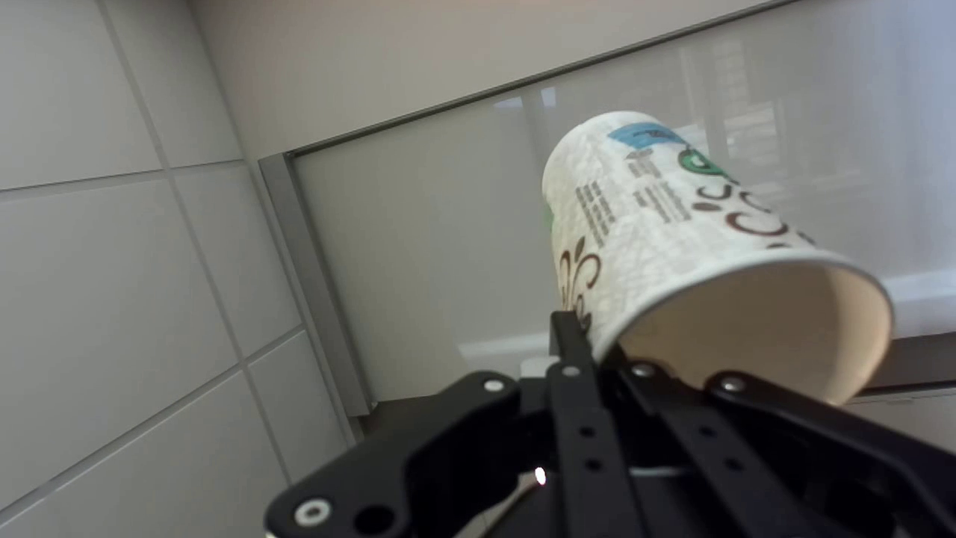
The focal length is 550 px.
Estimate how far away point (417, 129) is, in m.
1.47
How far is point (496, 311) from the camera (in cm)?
154.7
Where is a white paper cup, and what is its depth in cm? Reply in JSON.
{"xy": [656, 217], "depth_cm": 14.7}
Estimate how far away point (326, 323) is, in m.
1.65
